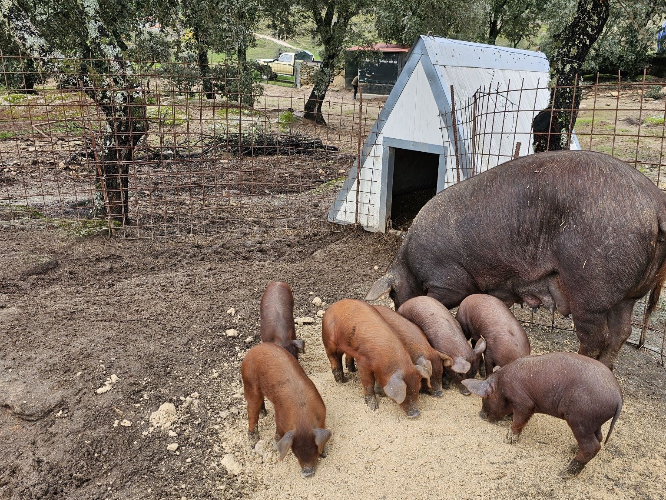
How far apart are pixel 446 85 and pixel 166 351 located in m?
4.13

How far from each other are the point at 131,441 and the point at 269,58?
2036 inches

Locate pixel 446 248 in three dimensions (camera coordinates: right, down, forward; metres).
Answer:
(0.89, -0.01, 4.49)

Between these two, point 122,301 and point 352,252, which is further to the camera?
point 352,252

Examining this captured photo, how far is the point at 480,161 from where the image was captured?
634 centimetres

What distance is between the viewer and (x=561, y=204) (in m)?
3.80

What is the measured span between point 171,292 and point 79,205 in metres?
3.92

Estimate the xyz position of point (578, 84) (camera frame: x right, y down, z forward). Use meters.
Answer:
(3.08, -2.06, 7.19)

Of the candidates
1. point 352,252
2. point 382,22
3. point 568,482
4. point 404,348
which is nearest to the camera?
point 568,482

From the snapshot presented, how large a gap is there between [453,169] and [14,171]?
871 centimetres

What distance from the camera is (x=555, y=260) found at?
3894mm

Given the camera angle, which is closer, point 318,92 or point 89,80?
point 89,80

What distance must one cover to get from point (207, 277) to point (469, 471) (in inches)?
150

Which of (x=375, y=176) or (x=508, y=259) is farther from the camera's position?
(x=375, y=176)

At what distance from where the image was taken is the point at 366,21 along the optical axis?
17812mm

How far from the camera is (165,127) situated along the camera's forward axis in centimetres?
1568

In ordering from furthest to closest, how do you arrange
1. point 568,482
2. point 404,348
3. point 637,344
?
point 637,344 → point 404,348 → point 568,482

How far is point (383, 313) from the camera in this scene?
416cm

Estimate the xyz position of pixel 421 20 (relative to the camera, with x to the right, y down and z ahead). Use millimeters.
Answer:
(2485, -6385, 16451)

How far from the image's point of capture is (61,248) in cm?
704

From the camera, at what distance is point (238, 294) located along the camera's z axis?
5.82 m

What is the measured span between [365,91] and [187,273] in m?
26.2

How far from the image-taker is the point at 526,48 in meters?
28.2
